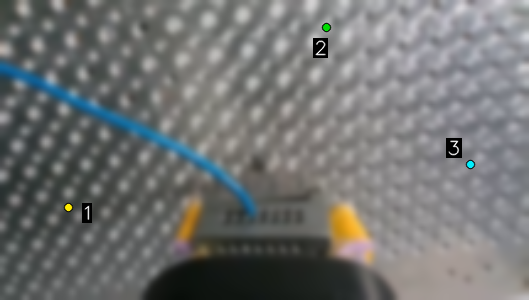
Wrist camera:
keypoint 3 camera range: 26.1 cm.
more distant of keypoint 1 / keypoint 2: Keypoint 1.
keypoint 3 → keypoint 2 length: 14.0 cm.
